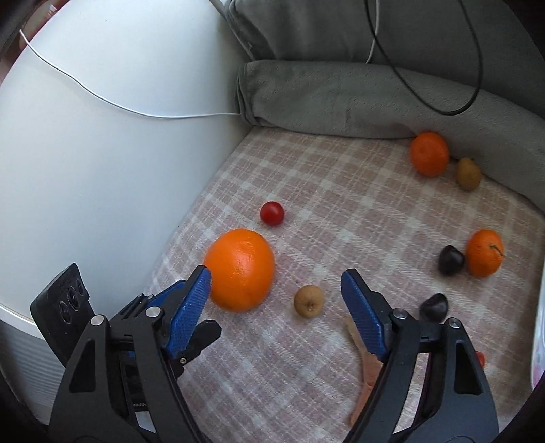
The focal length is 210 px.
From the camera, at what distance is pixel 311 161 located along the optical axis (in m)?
0.237

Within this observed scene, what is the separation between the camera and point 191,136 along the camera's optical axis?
28.1 centimetres

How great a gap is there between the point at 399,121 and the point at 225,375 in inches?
11.98

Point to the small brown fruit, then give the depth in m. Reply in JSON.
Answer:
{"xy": [308, 301], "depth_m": 0.150}

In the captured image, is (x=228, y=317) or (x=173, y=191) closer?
(x=228, y=317)

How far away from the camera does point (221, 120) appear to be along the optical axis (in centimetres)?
30.3

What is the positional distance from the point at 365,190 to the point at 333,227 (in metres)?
0.049

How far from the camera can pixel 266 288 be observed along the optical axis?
0.548 ft

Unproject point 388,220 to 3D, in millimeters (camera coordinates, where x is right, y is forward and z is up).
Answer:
(101, 167, -5)

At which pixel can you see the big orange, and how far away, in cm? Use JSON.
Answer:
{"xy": [240, 269], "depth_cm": 15.5}

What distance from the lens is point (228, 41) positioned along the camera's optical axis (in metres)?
0.240

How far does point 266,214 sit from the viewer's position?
0.210m

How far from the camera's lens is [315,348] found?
144 mm

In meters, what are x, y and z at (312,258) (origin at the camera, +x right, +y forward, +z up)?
(0.035, 0.186, -0.039)

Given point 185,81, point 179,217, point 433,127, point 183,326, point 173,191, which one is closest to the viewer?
point 183,326

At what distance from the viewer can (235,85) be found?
0.288 meters

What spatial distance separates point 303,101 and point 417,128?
0.481ft

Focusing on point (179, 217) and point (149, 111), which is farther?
point (179, 217)
